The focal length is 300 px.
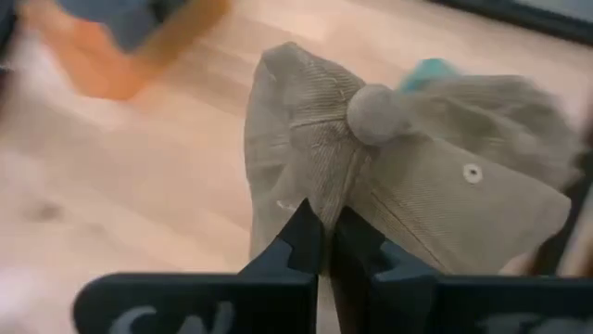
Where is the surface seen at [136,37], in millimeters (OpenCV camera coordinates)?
(-210, -168, 394)

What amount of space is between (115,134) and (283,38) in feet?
1.007

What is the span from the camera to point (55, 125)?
0.510 metres

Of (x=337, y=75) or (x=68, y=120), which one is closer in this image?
(x=337, y=75)

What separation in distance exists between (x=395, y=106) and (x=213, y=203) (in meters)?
0.387

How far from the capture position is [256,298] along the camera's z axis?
0.116 ft

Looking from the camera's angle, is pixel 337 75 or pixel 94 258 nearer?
pixel 337 75

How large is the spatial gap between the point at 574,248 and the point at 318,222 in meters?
0.407

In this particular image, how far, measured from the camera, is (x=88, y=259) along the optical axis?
47.3 centimetres

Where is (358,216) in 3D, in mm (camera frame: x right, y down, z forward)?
(18, 15, 88)

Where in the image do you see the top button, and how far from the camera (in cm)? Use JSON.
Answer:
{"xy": [376, 110], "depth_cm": 8.7}

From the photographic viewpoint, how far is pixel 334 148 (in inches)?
3.49

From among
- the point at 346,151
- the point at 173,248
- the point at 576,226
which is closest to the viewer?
the point at 346,151

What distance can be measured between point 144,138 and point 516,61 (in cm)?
52.7

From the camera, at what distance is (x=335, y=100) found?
0.092 metres

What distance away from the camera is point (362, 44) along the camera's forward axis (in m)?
0.412

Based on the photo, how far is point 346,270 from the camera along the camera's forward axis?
0.080 meters

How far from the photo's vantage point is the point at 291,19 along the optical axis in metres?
0.434
